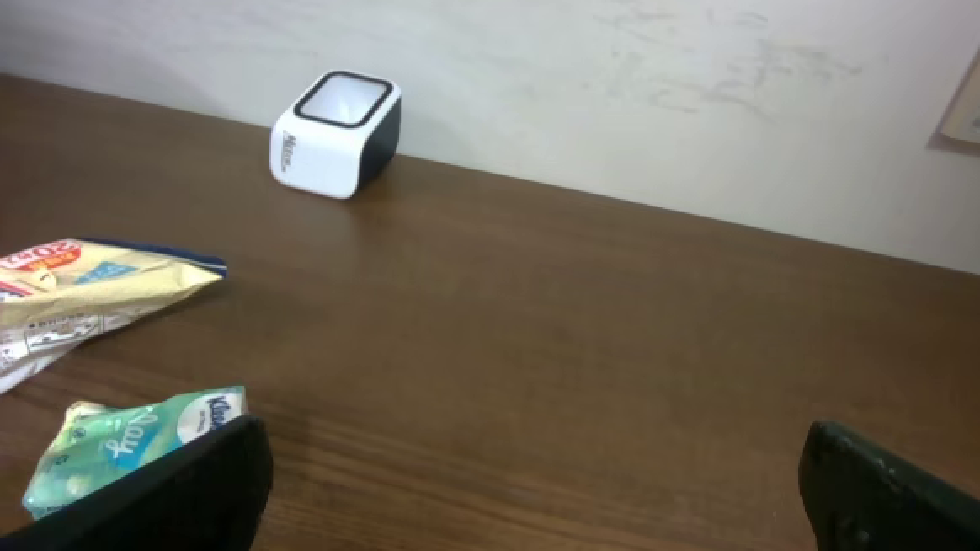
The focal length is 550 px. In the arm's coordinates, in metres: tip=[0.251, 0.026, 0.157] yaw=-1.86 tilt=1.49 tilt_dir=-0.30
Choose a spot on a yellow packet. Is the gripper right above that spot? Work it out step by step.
Yellow packet: pixel (79, 287)
Spot straight below the gripper: below the picture
Offset right in the picture ≈ -0.230 m
Offset up in the picture ≈ 0.178 m
Picture right, in the arm's axes = (cos(yaw), sin(yaw)) = (cos(-1.86), sin(-1.86)) = (-0.285, -0.958)
Picture up, in the arm's axes = (-sin(yaw), cos(yaw)) = (0.958, -0.285)
Move = offset right · picture right + offset up · picture up = -0.230 · (-0.285, -0.958) + 0.178 · (0.958, -0.285) = (0.236, 0.170) m
Target = tip + move = (0.251, 0.026) + (0.236, 0.170) = (0.487, 0.196) m
Distance to move = √(0.236² + 0.170²) = 0.291 m
Lined up (within 0.02 m)? 0.291 ≥ 0.02, so no
